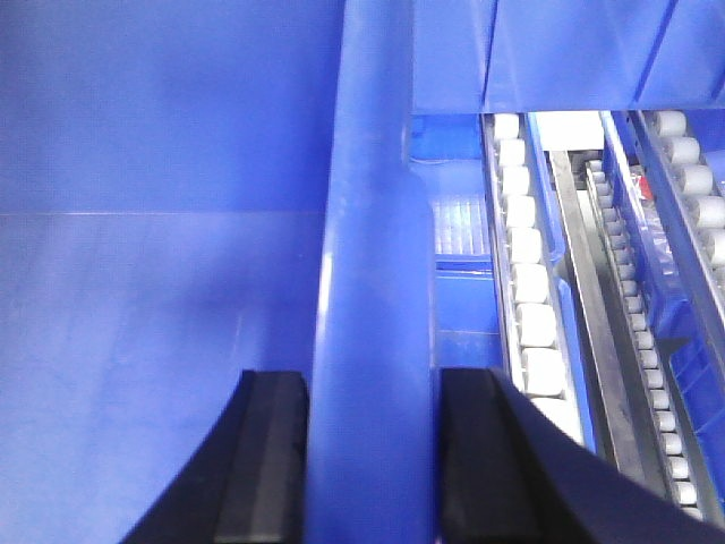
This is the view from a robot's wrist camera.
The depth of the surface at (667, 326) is 0.958 meters.
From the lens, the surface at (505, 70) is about 0.485 meters away.
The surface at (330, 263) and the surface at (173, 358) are 0.197 meters apart.
